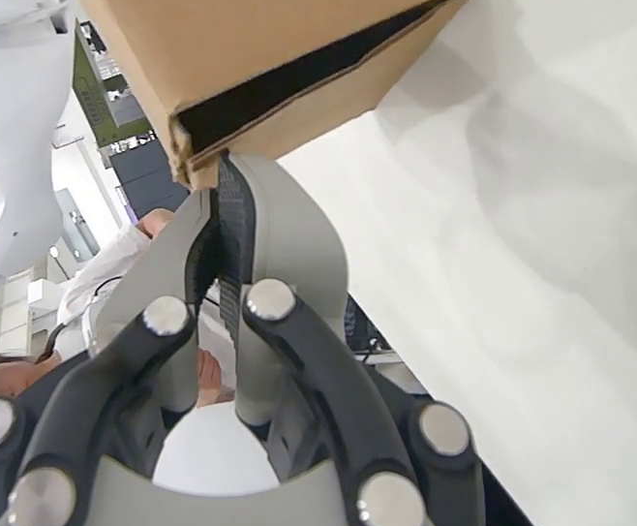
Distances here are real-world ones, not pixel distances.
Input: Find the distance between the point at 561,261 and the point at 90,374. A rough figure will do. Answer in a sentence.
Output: The vector from the point at 561,261 to the point at 90,374 has a length of 4 inches.
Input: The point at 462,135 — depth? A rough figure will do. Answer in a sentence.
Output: From the lens, the point at 462,135 is about 5 inches away.
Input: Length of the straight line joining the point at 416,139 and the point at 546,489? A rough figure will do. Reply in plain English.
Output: Straight-line distance, the point at 416,139 to the point at 546,489: 6 inches.
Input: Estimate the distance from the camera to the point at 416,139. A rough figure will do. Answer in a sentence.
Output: Along the camera's viewing axis, the point at 416,139 is 6 inches out.
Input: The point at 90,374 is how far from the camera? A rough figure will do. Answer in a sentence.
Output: In this image, the depth of the point at 90,374 is roughly 3 inches.
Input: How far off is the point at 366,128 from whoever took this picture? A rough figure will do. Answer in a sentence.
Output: The point at 366,128 lies at roughly 7 inches from the camera.
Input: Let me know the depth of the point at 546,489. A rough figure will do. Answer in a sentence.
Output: The depth at the point at 546,489 is 8 inches.
